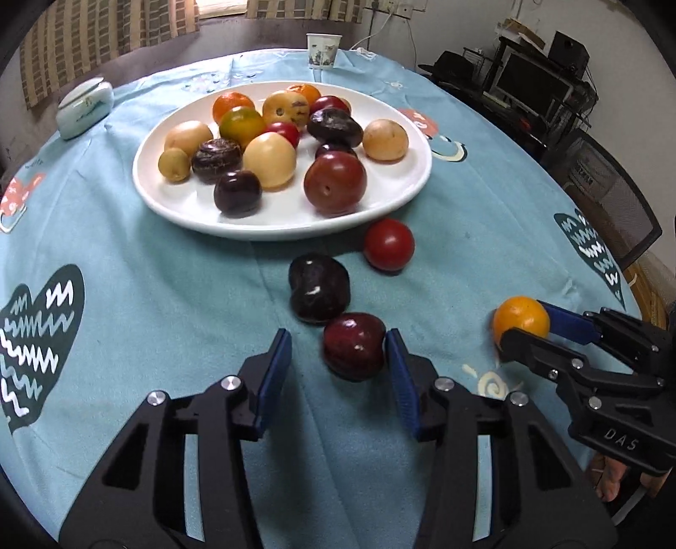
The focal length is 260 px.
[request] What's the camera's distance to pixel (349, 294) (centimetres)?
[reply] 12.9 cm from the camera.
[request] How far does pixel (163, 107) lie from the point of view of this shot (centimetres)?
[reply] Around 27.7 cm.
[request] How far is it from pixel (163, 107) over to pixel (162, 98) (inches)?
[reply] About 2.5 in apart.
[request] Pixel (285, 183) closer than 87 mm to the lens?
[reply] No.
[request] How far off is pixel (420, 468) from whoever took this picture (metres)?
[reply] That's 0.093 m.
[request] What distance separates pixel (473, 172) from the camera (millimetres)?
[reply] Its depth is about 245 mm.
